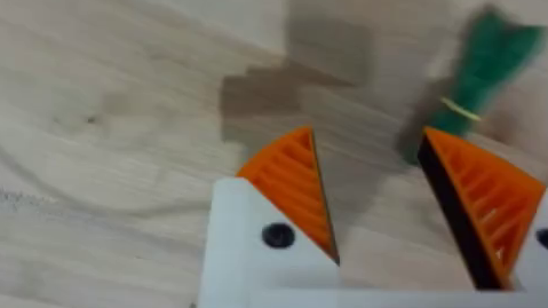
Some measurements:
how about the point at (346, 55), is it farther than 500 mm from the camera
no
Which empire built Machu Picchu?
The Inca Empire
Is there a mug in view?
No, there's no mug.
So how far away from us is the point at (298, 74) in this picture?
About 228 mm.
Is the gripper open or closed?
The gripper is open.
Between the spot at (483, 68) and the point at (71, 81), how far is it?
approx 221 mm
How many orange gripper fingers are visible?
There are two orange gripper fingers.
